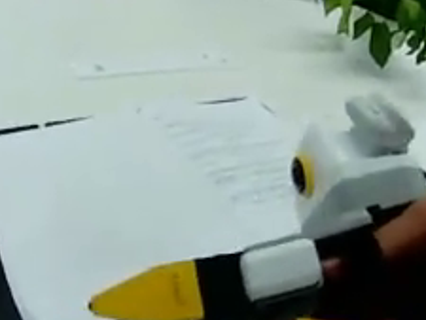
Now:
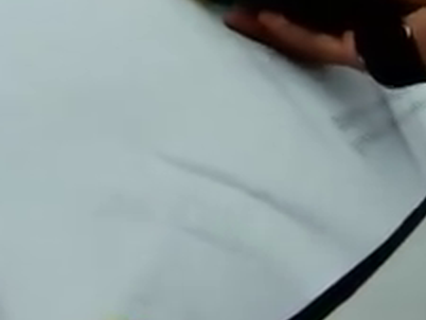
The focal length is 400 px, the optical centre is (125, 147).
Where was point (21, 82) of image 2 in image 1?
[59, 233]
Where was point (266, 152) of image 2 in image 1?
hidden
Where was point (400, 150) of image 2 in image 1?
hidden
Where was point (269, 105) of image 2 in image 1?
[227, 239]
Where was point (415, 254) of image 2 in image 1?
out of view
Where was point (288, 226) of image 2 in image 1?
out of view
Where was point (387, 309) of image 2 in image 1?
out of view
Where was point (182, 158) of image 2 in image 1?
hidden
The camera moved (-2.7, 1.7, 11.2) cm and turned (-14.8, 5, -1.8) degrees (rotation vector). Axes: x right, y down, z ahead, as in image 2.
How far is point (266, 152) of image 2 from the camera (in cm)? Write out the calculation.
In image 1: hidden, so can't triangulate
Depth by eye ≈ 18.6 cm
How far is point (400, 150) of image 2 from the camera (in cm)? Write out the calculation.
In image 1: hidden, so can't triangulate
Depth by eye ≈ 21.2 cm
